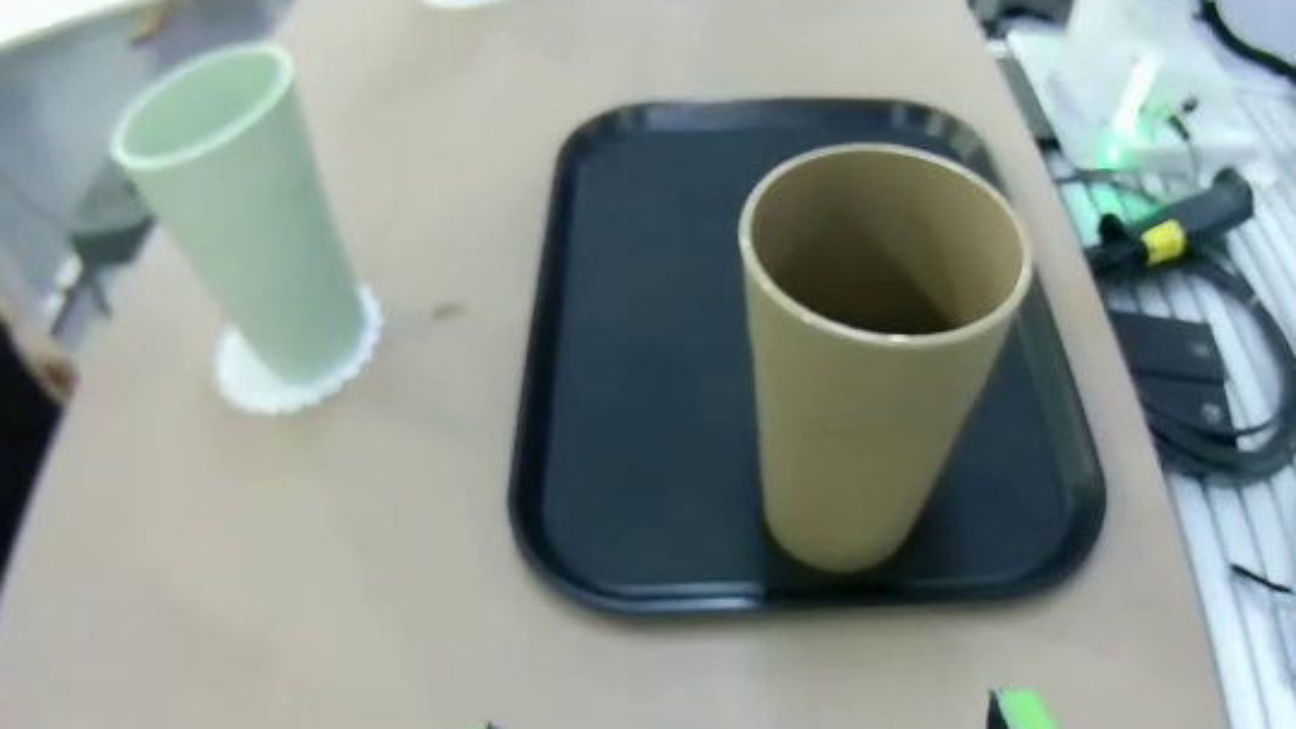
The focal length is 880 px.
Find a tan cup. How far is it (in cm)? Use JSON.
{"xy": [883, 256], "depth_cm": 30.2}
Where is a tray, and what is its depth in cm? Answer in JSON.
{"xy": [638, 508], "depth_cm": 38.0}
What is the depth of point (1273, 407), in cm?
57.8
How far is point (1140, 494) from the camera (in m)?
0.38
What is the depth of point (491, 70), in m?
0.59
